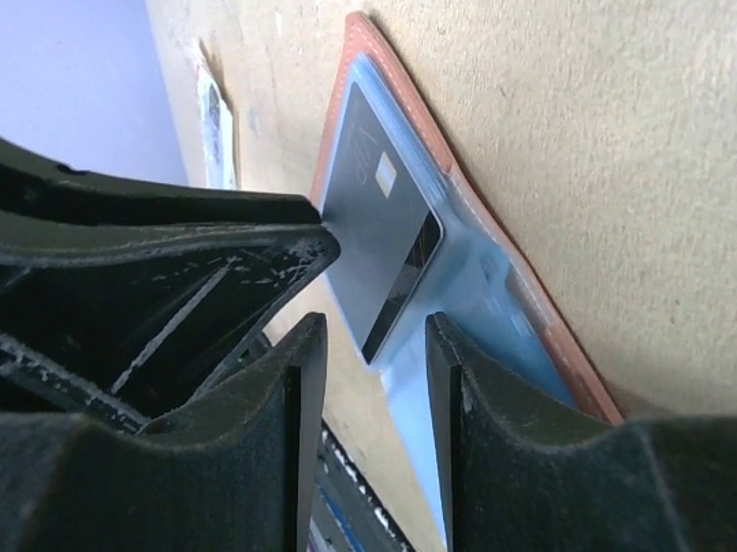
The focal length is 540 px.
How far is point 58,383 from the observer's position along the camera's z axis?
0.14 metres

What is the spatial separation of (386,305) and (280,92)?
12.2cm

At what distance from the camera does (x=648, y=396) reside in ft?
0.32

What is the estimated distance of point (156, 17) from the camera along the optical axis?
1.618 feet

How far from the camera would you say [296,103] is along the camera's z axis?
8.70 inches

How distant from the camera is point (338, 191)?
0.579 ft

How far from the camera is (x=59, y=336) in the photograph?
5.77 inches

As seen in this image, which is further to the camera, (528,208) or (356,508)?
(356,508)

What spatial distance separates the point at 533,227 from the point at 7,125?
0.61m

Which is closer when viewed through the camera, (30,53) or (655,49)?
(655,49)

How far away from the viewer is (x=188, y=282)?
0.16 m

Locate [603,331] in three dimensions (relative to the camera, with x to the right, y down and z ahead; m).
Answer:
(0.045, 0.011, 0.102)

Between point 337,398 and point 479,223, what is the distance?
19.7cm

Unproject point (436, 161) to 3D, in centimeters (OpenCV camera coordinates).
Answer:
(1.6, -2.7, 12.8)

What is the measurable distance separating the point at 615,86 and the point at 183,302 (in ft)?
0.42

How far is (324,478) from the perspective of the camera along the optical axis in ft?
1.18

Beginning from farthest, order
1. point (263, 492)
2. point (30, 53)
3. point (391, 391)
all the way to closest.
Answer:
1. point (30, 53)
2. point (391, 391)
3. point (263, 492)

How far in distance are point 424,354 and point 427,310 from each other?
0.064 feet

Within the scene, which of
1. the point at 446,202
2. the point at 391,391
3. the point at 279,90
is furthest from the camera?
the point at 279,90

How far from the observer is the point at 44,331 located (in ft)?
0.47

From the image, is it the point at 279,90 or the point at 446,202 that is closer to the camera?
the point at 446,202

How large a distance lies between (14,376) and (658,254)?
5.94 inches

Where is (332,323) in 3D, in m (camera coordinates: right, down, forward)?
(-0.017, 0.023, 0.262)
